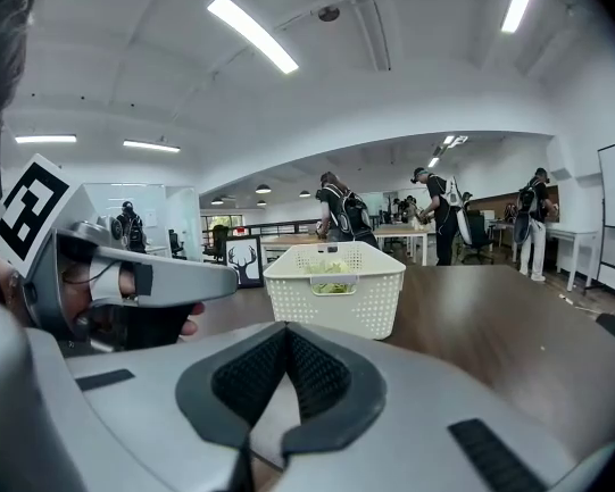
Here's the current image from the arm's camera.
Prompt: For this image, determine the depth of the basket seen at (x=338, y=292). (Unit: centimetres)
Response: 28.0 centimetres

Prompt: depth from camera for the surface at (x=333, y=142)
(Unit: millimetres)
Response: 2623 millimetres

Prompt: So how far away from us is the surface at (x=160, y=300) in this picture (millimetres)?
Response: 87 millimetres

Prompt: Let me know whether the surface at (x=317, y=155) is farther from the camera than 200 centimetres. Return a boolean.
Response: true

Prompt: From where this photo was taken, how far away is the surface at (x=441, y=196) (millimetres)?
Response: 1802 millimetres

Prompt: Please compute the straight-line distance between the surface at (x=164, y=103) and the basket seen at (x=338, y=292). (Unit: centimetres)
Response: 442.5 centimetres

